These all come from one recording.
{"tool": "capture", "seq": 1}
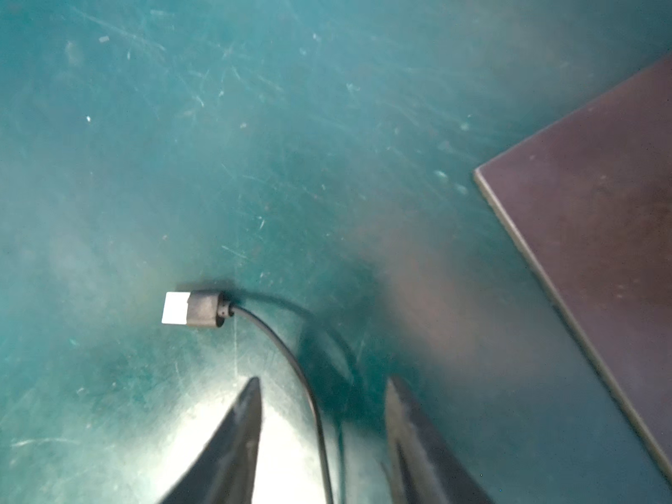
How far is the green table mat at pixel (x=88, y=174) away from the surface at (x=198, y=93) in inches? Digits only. 2.7
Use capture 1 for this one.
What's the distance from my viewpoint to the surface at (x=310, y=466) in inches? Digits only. 4.4
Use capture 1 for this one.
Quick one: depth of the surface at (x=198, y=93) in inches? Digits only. 5.2
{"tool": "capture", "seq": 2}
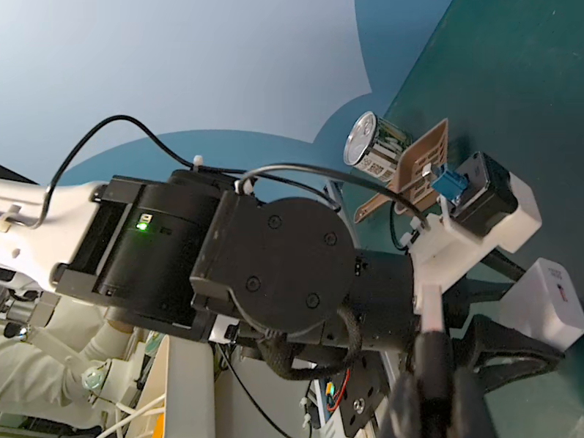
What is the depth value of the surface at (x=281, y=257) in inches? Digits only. 9.3
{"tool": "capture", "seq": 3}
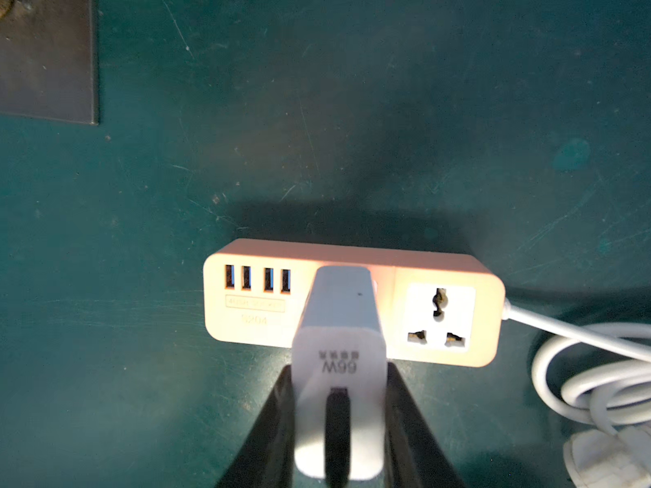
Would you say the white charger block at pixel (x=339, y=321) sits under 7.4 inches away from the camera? yes
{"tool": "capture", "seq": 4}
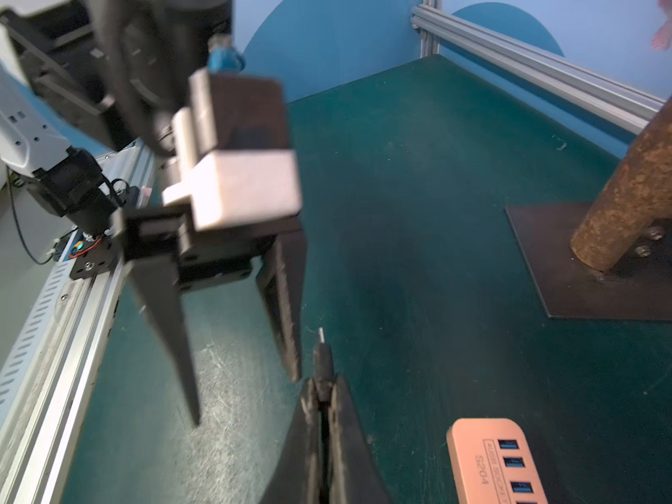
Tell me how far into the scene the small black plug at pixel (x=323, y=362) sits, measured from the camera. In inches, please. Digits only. 3.6
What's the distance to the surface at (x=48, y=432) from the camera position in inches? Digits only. 11.8
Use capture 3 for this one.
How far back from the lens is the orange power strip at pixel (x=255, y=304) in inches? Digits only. 6.0
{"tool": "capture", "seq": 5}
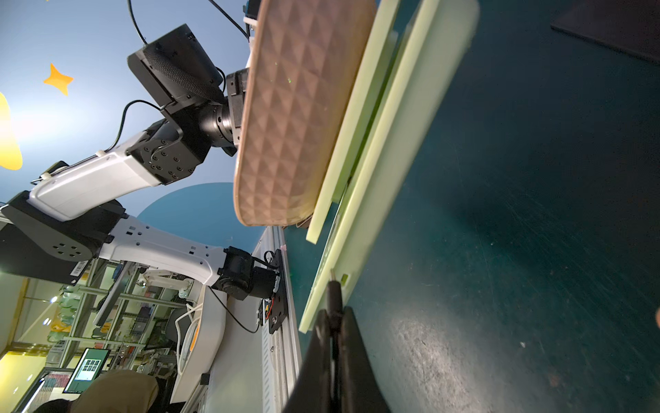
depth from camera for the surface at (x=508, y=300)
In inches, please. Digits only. 7.5
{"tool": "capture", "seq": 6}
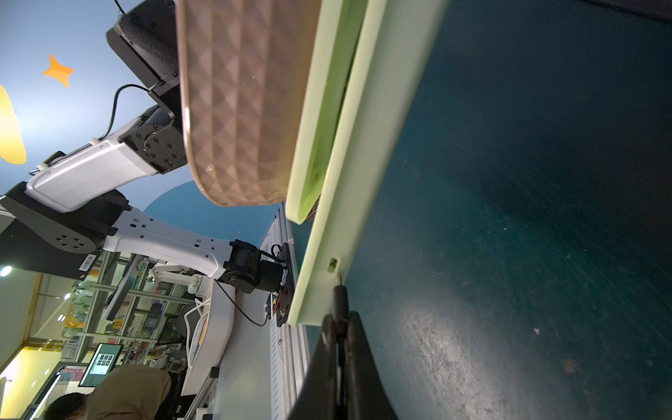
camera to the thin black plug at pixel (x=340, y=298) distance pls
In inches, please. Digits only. 3.6
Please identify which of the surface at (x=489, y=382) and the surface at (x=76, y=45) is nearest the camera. surface at (x=489, y=382)
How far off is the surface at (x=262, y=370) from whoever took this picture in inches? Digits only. 20.0
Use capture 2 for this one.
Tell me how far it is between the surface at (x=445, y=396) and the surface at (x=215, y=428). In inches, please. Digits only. 32.2
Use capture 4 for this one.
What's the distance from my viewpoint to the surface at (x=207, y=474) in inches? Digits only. 10.1
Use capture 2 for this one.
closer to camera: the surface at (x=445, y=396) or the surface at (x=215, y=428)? surface at (x=445, y=396)
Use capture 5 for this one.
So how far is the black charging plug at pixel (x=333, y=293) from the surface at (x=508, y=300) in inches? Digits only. 7.1
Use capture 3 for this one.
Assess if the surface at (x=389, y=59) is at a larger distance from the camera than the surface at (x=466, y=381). no
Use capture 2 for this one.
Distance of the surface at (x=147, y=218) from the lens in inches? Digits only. 11.9
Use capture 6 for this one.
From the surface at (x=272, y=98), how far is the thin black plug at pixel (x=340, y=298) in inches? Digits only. 2.8
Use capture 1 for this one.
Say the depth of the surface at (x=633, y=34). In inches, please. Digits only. 4.5
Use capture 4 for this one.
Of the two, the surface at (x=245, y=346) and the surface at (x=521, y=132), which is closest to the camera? surface at (x=245, y=346)
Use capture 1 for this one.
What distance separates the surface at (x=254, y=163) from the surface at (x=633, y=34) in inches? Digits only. 6.3
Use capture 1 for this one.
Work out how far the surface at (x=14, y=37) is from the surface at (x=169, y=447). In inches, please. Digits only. 9.1
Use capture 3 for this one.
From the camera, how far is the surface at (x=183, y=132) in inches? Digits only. 6.7
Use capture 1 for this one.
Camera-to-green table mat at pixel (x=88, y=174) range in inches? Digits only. 5.3
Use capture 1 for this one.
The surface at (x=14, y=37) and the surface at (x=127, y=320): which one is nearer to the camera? surface at (x=127, y=320)
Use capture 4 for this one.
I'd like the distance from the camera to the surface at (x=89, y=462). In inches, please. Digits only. 10.9
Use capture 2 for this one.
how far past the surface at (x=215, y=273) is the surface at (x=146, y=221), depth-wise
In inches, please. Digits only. 2.6
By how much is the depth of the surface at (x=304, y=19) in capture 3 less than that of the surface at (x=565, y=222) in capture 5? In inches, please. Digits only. 1.2
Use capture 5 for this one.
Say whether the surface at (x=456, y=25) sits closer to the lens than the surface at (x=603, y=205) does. yes
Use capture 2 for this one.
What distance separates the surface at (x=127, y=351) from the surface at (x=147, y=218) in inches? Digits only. 55.8
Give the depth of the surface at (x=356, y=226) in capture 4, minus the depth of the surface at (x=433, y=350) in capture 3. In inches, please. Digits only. 10.4
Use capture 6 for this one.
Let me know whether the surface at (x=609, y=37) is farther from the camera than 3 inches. yes
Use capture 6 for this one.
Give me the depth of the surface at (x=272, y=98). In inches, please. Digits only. 3.0
